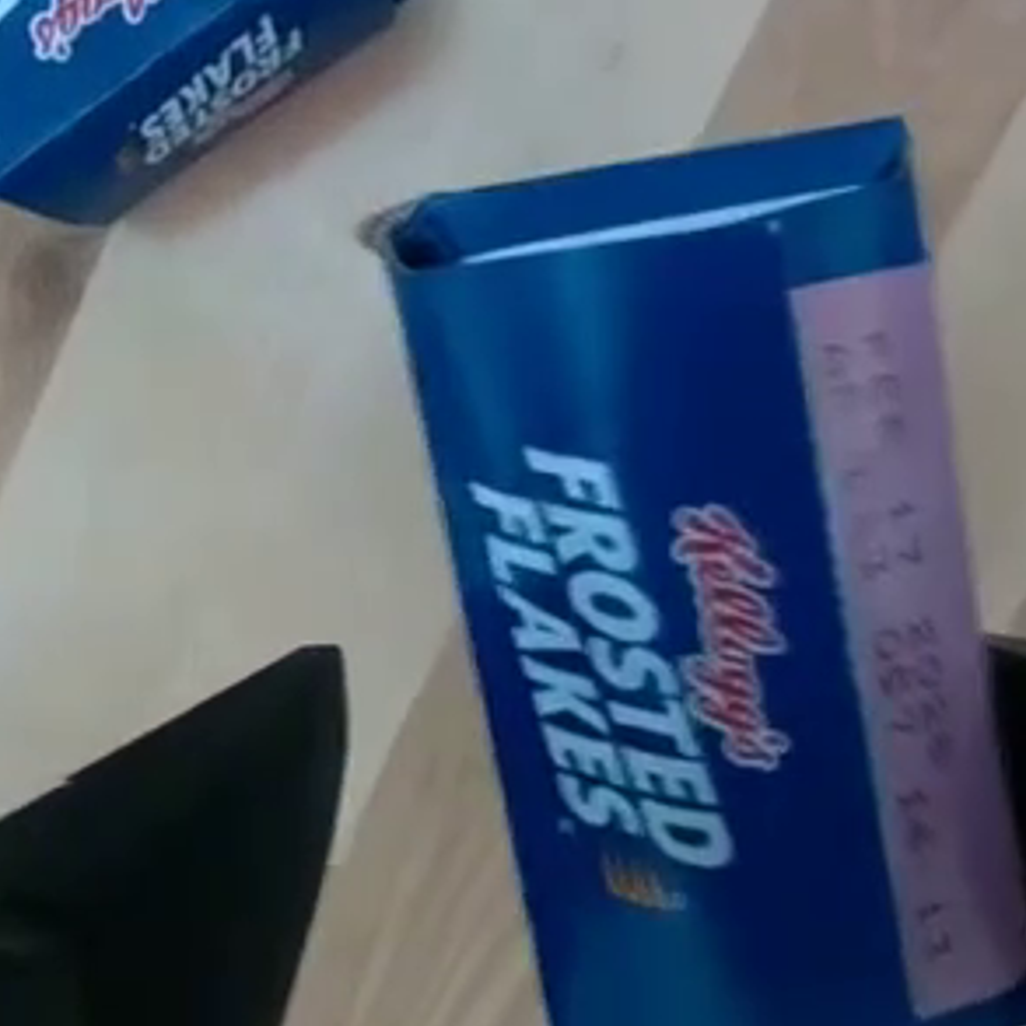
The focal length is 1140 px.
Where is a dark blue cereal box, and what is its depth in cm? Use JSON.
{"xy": [663, 309], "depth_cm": 7.7}
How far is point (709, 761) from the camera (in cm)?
8.1
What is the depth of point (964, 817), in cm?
8.3
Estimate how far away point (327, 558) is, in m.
0.212
